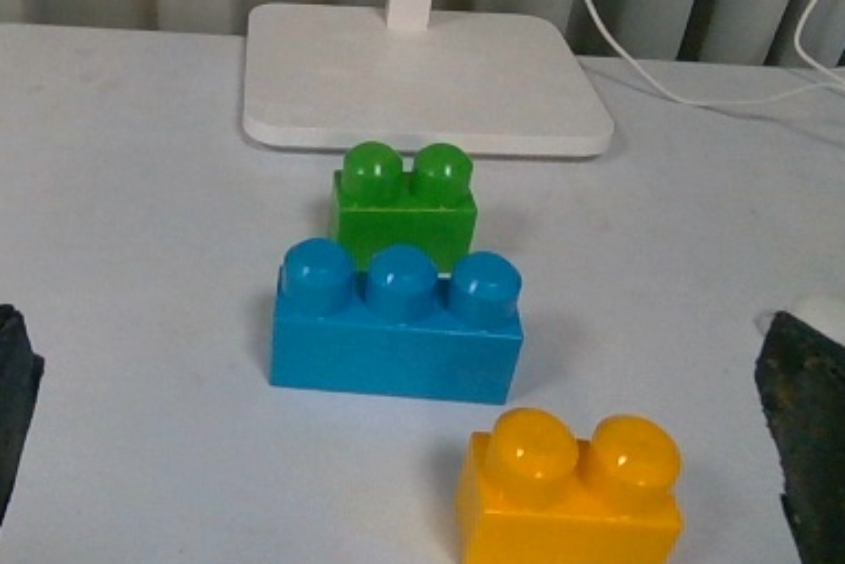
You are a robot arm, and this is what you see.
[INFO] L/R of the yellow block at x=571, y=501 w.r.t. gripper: right
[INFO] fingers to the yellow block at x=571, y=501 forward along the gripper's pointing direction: 10.4 cm
